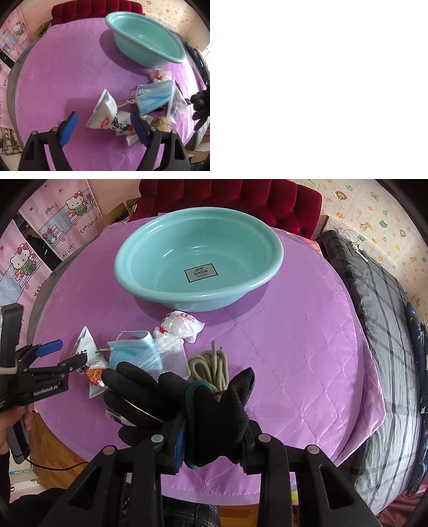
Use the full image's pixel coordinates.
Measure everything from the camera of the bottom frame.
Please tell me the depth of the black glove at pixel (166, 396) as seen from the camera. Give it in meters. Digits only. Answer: 0.123
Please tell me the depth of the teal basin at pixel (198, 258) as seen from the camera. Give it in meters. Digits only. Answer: 0.297
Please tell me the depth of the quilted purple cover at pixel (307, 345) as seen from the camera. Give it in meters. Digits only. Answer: 0.244
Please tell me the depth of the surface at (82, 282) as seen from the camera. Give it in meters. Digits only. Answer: 0.296
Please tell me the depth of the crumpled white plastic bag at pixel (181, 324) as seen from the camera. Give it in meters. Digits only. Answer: 0.210
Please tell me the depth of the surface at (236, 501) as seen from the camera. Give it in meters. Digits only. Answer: 0.193
